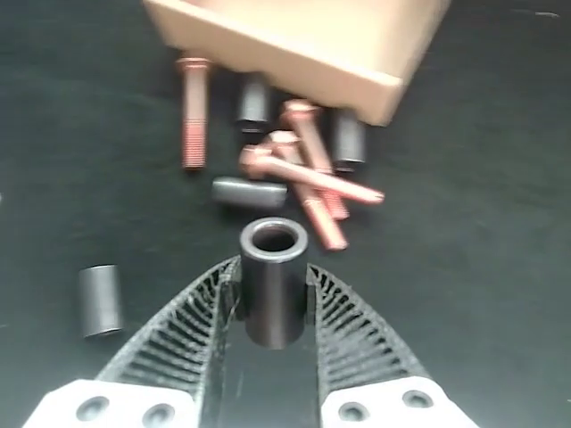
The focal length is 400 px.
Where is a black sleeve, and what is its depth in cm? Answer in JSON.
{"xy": [273, 283], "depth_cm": 11.5}
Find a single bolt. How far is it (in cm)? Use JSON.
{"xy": [191, 111], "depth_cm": 24.8}
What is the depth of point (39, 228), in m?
0.239
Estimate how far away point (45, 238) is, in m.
0.237
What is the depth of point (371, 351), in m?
0.092
